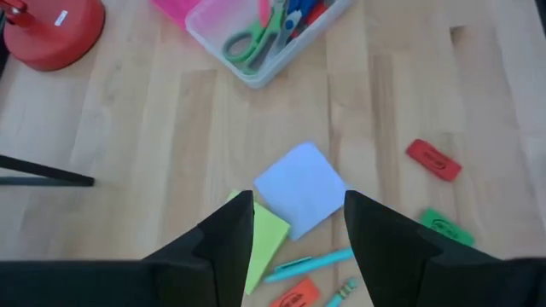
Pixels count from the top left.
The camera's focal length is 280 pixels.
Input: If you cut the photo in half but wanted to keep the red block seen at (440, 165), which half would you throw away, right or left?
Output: Left
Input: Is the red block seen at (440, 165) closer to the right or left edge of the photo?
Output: Right
